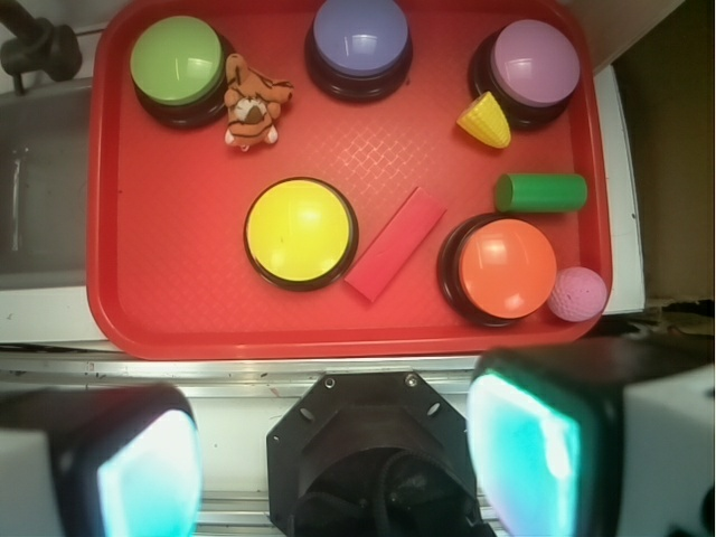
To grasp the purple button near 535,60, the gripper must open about 2.7 in.
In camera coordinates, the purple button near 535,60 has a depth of 10.4 in.
